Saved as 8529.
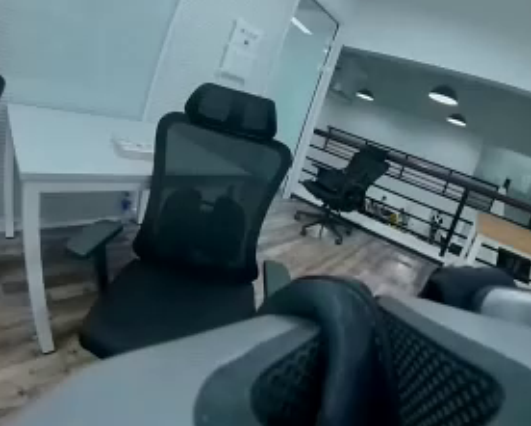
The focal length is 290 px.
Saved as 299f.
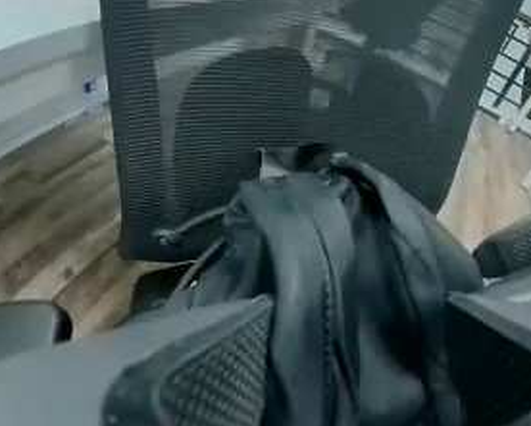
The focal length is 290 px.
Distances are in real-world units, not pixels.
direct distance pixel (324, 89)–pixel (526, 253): 0.24 m
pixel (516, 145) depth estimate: 1.64 m
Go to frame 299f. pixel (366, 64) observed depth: 0.27 m
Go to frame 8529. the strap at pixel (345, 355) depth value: 0.09 m
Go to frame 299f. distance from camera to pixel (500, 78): 1.79 m
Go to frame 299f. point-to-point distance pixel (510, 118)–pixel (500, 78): 0.42 m
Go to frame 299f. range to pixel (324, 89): 0.28 m
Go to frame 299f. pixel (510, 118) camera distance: 1.76 m
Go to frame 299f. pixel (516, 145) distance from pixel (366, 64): 2.29 m
